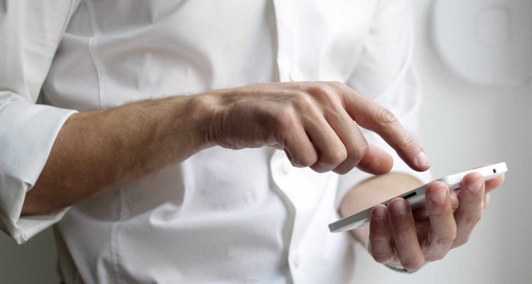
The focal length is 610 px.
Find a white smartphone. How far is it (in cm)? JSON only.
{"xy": [416, 196], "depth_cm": 42.7}
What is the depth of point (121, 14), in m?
0.524
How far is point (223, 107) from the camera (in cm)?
43.4
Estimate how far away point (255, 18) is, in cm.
54.8
